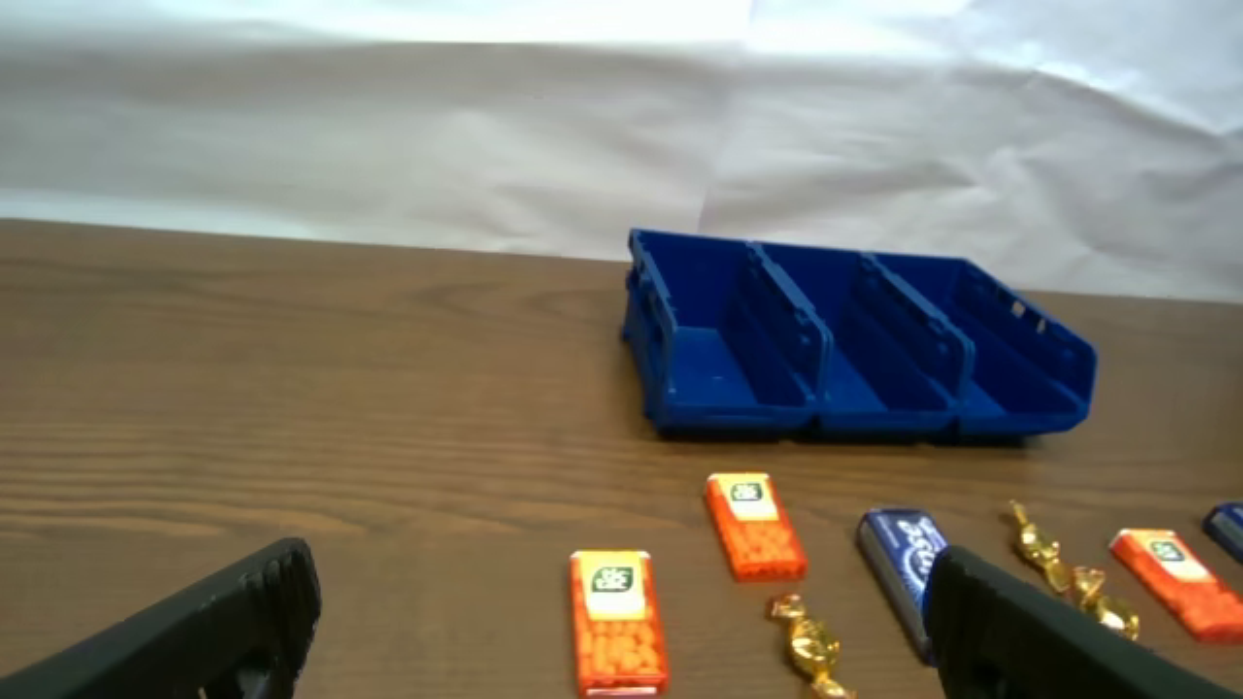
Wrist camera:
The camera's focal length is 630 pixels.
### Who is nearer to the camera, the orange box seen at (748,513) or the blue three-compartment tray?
The orange box.

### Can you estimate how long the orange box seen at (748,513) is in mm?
About 63 mm.

